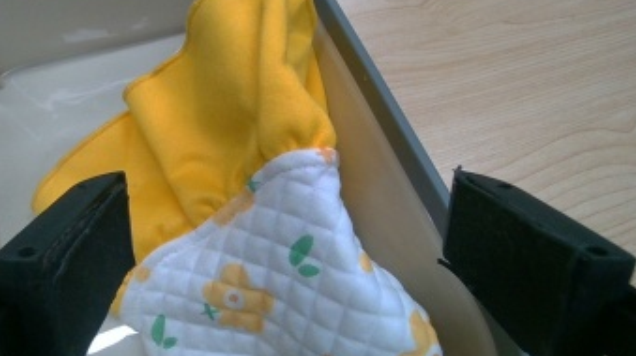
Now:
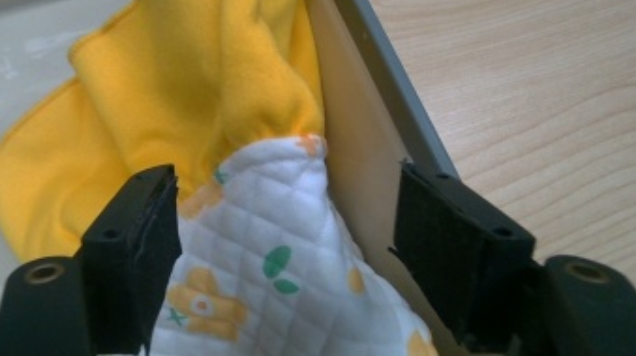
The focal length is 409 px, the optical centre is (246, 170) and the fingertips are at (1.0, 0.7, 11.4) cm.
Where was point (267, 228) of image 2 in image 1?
[293, 223]
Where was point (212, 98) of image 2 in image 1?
[248, 123]
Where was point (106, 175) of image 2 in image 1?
[148, 192]
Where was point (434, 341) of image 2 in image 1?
[431, 322]
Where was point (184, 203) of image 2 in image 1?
[218, 212]
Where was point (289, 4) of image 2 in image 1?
[305, 54]
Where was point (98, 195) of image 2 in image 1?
[138, 210]
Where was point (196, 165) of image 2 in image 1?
[229, 180]
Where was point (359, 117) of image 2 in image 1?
[362, 143]
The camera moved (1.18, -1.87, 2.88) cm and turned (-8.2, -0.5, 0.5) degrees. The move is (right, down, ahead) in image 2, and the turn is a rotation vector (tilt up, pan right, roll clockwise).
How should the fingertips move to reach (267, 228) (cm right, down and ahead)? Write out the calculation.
Match in image 1: (293, 223)
Lens distortion: small
With the camera's turn undone = (293, 223) rotated by (8.2, 0.5, -0.5) degrees = (296, 164)
Shift in y = 164 - 228 = -64 px
Pixels from centre = 164 - 170 = -6 px
Depth = (focal length * move down - pixels from centre * move ahead) / shift = (409 * (-1.87) - (-6) * 2.88) / (-64) = (-764.83 - (-17.28)) / (-64) = -747.55 / (-64) = 11.7 cm
Right of the camera = (x - centre x) * depth / focal length = (267 - 246) * 11.7 / 409 = 0.6 cm
Down from the camera = (y - centre y) * depth / focal length = (228 - 170) * 11.7 / 409 = 1.7 cm
Offset = (right, down, depth) - fingertips = (0.6, 1.7, 11.7) - (1.0, 0.7, 11.4) = (-0.4, 1.0, 0.3) cm
Between the fingers? yes
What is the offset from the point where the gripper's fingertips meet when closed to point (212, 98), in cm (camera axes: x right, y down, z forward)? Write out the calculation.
Match in image 1: (248, 123)
Lens distortion: small
With the camera's turn undone = (248, 123) rotated by (8.2, 0.5, -0.5) degrees = (251, 62)
Shift in x = 251 - 212 = 39 px
Pixels from centre = 251 - 246 = 5 px
Depth = (focal length * move right - pixels from centre * move ahead) / shift = (409 * 1.18 - 5 * 2.88) / 39 = (482.62 - 14.4) / 39 = 468.22 / 39 = 12.0 cm
Right of the camera = (x - centre x) * depth / focal length = (212 - 246) * 12.0 / 409 = -1.0 cm
Down from the camera = (y - centre y) * depth / focal length = (98 - 170) * 12.0 / 409 = -2.1 cm
Offset = (right, down, depth) - fingertips = (-1.0, -2.1, 12.0) - (1.0, 0.7, 11.4) = (-2.0, -2.8, 0.6) cm
Between the fingers? no
